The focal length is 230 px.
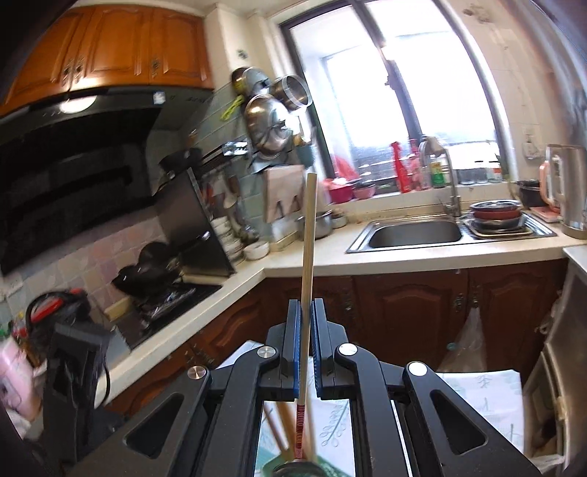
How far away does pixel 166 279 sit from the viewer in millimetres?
728

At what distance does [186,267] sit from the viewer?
3.359 ft

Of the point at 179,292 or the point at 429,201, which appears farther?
the point at 429,201

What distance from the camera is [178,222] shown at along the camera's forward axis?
922 millimetres

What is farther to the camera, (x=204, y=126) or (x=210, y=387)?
(x=204, y=126)

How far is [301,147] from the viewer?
3.669 feet

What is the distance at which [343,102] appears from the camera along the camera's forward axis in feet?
3.95

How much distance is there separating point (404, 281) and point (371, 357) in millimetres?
631

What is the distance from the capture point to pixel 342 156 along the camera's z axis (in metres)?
1.33

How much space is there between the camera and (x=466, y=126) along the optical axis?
856 millimetres

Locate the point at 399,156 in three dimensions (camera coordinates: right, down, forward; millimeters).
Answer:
(514, -502, 1030)

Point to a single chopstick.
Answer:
[307, 235]

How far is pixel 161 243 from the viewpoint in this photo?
1.04m

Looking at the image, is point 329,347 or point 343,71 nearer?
point 329,347

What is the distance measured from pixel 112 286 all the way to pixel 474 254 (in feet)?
4.67

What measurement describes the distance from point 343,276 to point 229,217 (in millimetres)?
659

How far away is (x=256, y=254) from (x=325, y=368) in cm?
97.4

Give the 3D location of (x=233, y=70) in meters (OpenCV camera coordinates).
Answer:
(-0.354, -0.961, 0.865)
